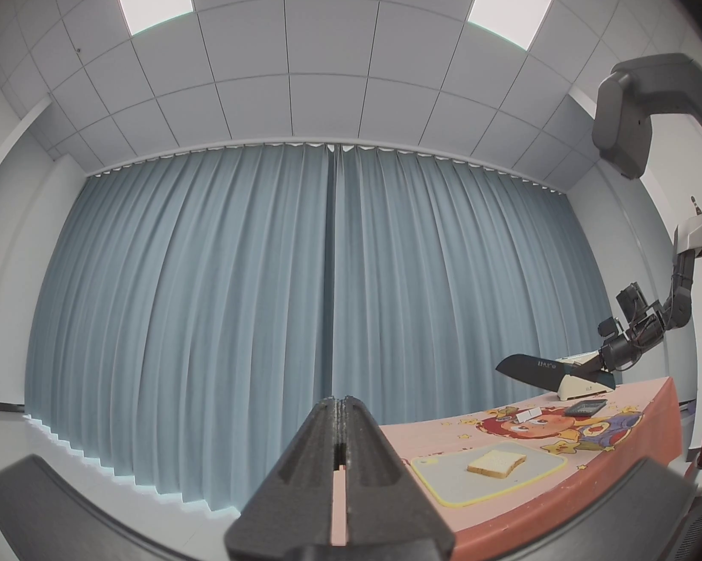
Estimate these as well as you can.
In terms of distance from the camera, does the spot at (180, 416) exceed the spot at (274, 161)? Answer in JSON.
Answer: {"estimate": false}
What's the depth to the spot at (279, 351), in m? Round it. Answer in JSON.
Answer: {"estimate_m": 1.17}
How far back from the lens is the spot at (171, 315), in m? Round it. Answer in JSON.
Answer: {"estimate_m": 1.15}
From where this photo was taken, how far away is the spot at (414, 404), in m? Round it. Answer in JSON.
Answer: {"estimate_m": 1.18}
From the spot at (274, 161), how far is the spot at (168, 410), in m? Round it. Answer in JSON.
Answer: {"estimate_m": 2.04}
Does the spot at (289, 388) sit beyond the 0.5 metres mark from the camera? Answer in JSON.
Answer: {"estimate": true}
